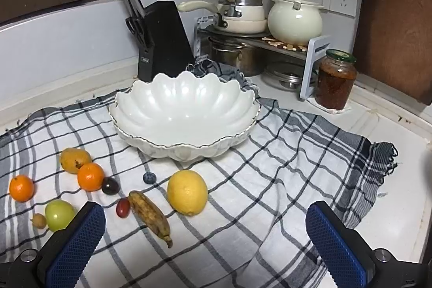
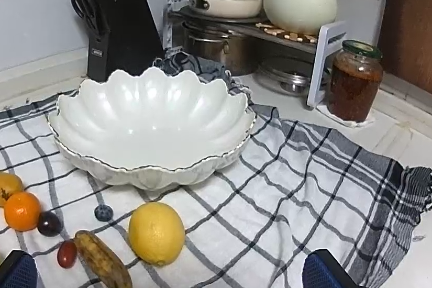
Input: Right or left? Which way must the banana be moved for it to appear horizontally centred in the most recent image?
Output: right
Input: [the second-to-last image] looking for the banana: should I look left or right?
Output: left
